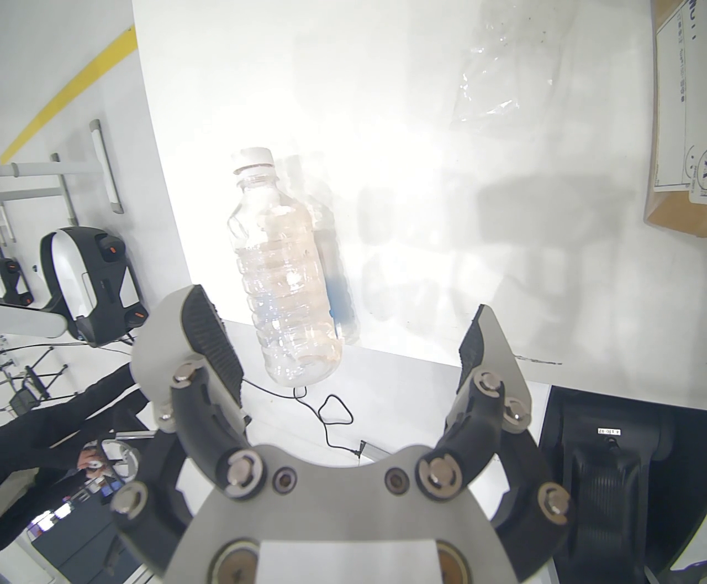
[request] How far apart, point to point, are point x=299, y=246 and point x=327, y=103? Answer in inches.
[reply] Around 4 inches, point to point.
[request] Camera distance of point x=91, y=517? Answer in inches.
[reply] 116 inches.
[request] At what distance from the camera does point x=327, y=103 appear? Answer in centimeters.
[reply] That's 19 centimeters.
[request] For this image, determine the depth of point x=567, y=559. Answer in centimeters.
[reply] It's roughly 48 centimeters from the lens.
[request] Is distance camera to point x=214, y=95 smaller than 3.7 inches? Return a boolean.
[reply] False
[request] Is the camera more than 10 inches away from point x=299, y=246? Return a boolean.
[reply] False
